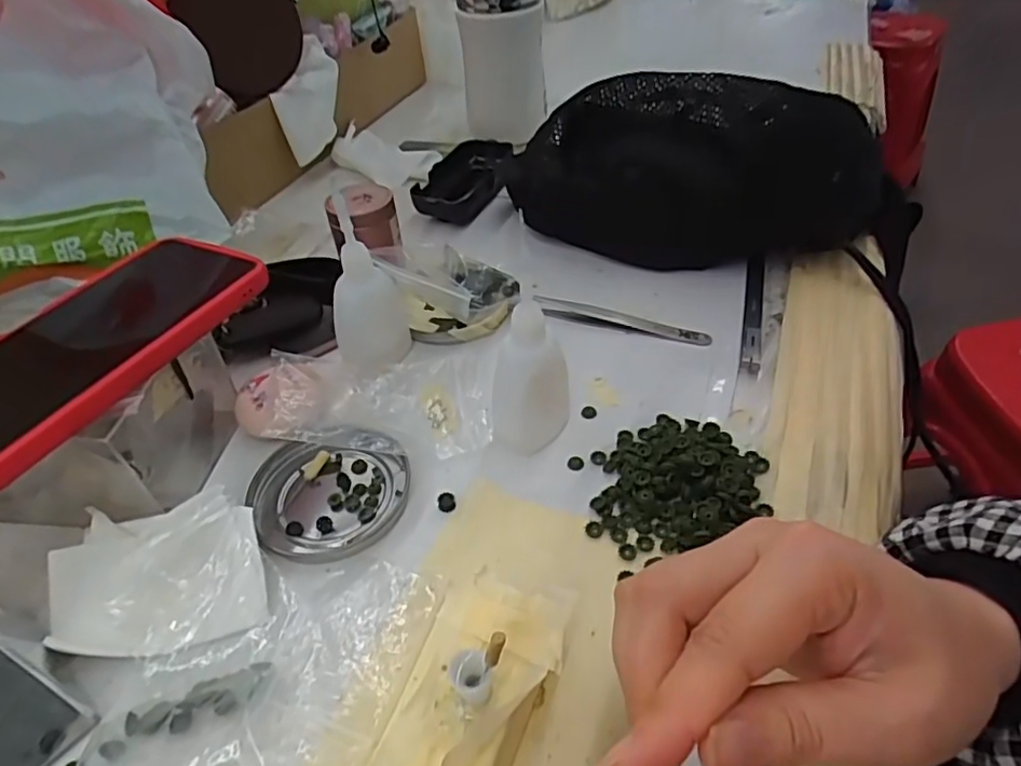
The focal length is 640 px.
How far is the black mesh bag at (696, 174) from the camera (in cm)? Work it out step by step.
Endpoints: (410, 190), (921, 209)
True span ≈ 36.7 cm
Apparent span = √((921 - 410)² + (209 - 190)²) = 511 px
Depth = focal length · true span / apparent span = 640 · 36.7 / 511 = 46.0 cm
